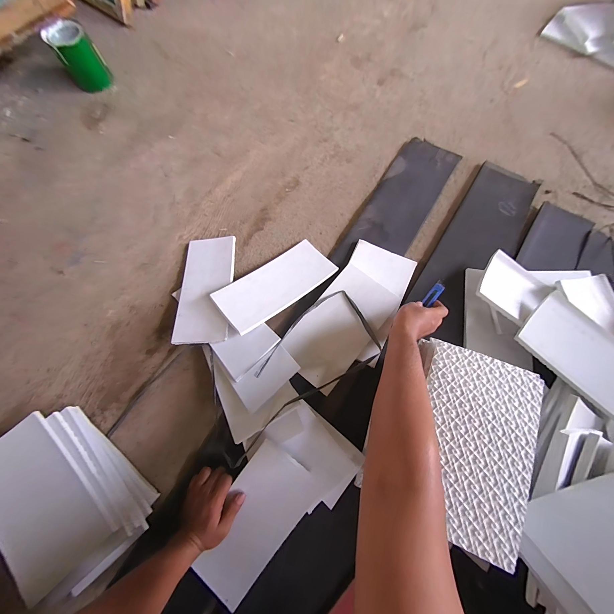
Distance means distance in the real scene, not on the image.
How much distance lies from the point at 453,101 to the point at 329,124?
0.419 meters

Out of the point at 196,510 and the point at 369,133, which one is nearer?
the point at 196,510

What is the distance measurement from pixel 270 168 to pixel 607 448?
950mm

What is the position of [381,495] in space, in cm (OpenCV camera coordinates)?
(8.2, 20.9, 29.1)

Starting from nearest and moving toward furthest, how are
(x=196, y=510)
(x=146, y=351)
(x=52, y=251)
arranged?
1. (x=196, y=510)
2. (x=146, y=351)
3. (x=52, y=251)

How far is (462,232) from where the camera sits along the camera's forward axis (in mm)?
693

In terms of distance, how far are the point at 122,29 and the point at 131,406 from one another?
3.931 feet

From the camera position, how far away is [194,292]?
61.3 centimetres

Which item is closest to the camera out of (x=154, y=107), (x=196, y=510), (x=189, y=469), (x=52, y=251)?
(x=196, y=510)

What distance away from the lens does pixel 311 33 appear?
910mm

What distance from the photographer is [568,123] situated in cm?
79.2

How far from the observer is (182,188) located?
2.415ft

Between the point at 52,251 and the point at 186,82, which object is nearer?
the point at 52,251

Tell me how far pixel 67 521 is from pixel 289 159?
0.937 meters

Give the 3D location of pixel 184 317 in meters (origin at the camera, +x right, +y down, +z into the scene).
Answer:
(-0.274, 0.024, 0.587)

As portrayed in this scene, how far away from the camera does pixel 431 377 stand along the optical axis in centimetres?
43.7

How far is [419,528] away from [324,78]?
3.764ft

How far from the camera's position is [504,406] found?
407 millimetres

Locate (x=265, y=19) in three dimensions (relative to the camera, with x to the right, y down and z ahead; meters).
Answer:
(-0.145, -1.012, 0.921)

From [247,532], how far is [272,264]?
1.810 ft

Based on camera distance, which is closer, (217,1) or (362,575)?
(362,575)

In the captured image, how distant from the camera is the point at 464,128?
799 mm

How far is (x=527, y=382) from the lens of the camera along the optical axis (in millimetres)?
417
